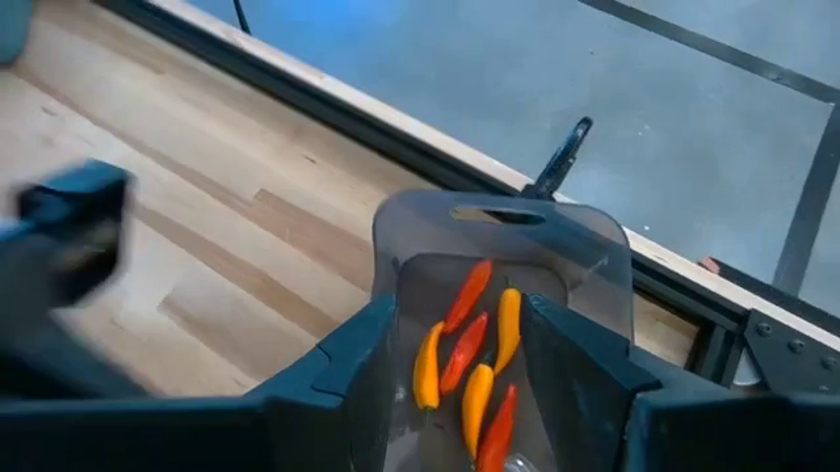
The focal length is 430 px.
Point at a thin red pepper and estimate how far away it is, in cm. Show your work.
Position in the image: (470, 340)
Opposite edges: (441, 392), (486, 312)
Size in pixels = √((486 − 441)² + (392 − 312)²) = 92 px
True size ≈ 5.9 cm
Distance from the camera = focal length × true size / size in pixels = 430 × 5.9 / 92 = 27.6 cm
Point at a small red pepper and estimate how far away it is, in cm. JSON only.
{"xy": [494, 450], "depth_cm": 25.2}
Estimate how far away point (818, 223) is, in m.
1.270
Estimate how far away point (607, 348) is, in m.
0.074
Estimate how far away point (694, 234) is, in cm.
125.2
